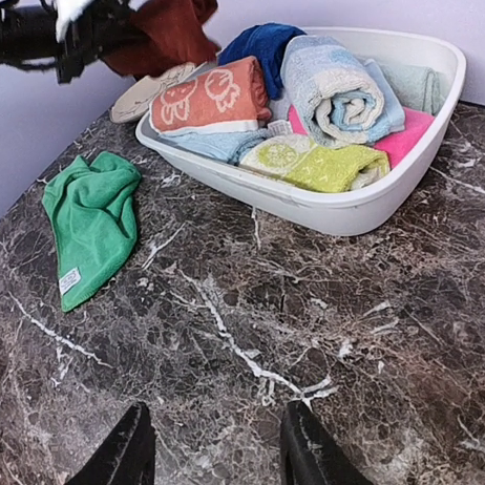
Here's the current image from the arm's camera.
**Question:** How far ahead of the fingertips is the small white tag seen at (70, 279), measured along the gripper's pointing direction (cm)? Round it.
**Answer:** 30 centimetres along the approach axis.

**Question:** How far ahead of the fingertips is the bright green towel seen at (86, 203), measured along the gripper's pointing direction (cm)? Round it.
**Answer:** 38 centimetres along the approach axis.

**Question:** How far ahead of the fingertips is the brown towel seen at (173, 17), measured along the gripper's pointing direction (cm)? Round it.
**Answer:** 29 centimetres along the approach axis.

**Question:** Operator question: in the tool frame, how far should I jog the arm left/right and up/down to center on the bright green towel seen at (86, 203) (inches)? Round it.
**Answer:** It's 7 inches to the left and 3 inches down in the gripper's frame.

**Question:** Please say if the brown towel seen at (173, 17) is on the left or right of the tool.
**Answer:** Going by the photo, left.

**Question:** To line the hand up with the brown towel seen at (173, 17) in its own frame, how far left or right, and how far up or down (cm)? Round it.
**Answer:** The alignment correction needed for the brown towel seen at (173, 17) in the end effector's frame is 4 centimetres to the left and 15 centimetres up.

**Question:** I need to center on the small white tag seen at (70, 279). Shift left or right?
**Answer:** I'd say left.

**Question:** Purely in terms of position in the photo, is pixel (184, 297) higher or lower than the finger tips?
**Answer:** Pixel (184, 297) is higher in the photo.

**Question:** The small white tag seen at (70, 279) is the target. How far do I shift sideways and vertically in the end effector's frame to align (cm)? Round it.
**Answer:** To line the gripper up with the small white tag seen at (70, 279) in its own frame, it should move 19 centimetres to the left and 15 centimetres down.

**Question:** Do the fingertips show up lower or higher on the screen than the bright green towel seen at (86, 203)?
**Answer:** In the picture, the fingertips appear lower than the bright green towel seen at (86, 203).

